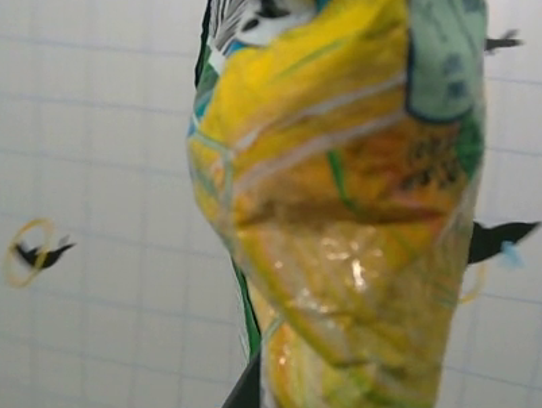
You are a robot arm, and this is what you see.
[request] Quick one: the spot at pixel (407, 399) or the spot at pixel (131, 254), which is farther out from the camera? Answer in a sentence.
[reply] Of the two, the spot at pixel (131, 254) and the spot at pixel (407, 399), the farther is the spot at pixel (131, 254).
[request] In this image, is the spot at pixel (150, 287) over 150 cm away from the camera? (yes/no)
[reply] no
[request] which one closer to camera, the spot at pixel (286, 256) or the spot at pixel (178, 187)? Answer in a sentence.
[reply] Weighing the spot at pixel (286, 256) against the spot at pixel (178, 187) for camera distance, the nearer is the spot at pixel (286, 256).
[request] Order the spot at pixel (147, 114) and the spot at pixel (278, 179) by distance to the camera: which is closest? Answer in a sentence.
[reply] The spot at pixel (147, 114) and the spot at pixel (278, 179) differ in depth, and the closer of them is the spot at pixel (278, 179).
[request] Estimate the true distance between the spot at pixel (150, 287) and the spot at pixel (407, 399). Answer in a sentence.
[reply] The distance from the spot at pixel (150, 287) to the spot at pixel (407, 399) is 65.2 cm.
